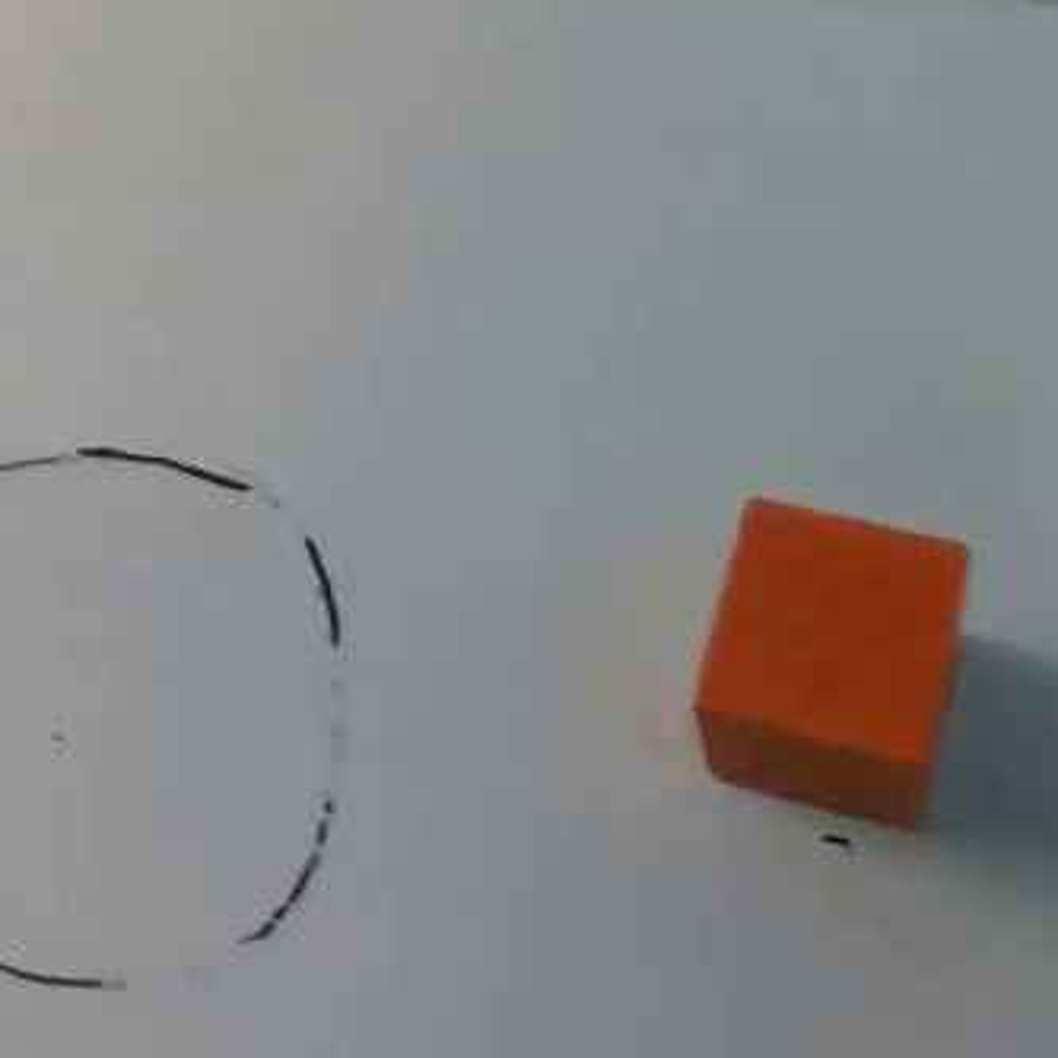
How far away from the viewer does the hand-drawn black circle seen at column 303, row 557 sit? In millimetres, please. The hand-drawn black circle seen at column 303, row 557 sits about 473 mm away.
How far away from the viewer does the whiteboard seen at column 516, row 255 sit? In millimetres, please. The whiteboard seen at column 516, row 255 sits about 498 mm away.
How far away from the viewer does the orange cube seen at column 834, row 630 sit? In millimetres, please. The orange cube seen at column 834, row 630 sits about 393 mm away.
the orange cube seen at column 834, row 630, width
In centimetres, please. I'd say 4.9 cm.
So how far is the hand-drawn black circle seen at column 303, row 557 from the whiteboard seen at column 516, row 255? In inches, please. Around 3.8 in.
